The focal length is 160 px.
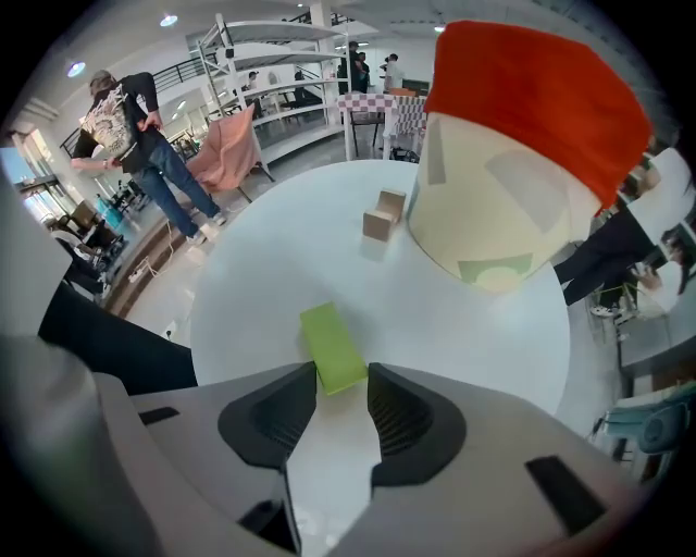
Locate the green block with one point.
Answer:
[333,346]

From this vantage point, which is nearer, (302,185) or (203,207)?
(302,185)

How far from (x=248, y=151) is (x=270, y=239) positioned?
169.6cm

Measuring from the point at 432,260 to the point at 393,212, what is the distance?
0.07 meters

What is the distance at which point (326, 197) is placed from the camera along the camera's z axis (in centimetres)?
21.2

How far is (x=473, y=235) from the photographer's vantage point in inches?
4.01

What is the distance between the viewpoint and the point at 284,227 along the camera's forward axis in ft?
0.62

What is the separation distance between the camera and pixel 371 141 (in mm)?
2034

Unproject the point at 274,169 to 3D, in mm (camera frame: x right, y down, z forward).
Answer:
(-923, -1475, 1795)

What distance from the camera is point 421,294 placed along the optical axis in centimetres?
13.6

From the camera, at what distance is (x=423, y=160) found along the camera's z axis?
120 millimetres

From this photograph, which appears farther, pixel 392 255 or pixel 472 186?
pixel 392 255

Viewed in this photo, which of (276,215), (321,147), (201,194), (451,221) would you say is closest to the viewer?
(451,221)

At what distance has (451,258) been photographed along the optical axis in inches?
5.14

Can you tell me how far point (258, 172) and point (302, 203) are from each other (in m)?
2.34

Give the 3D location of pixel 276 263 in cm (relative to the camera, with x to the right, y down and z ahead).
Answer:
(-7.2, -1.9, 16.3)

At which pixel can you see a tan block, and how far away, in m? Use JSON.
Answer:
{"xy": [381, 214], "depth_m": 0.147}

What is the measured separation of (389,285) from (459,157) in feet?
0.37

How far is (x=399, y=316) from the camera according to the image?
128 mm
